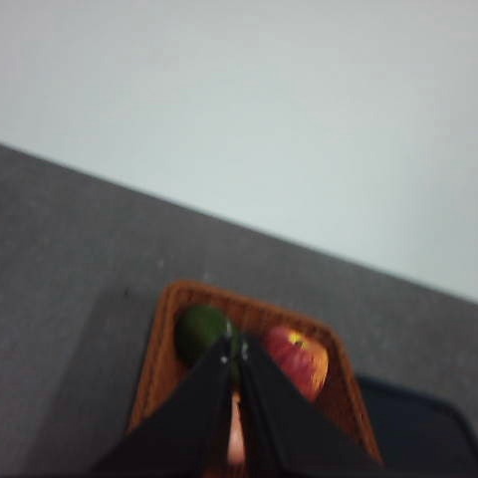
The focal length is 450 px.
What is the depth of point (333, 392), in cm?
42.9
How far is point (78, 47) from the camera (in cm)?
64.5
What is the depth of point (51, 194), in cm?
63.8
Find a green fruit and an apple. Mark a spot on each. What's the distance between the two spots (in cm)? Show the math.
Green fruit: at (201, 324), depth ≈ 41.9 cm
Apple: at (301, 358), depth ≈ 39.9 cm
Offset in the image plane ≈ 9.3 cm
Depth offset = 41.9 − 39.9 = 2.0 cm
Straight-line distance = √(offset in the image plane² + depth offset²) = √(9.3² + 2.0²) = 9.5 cm
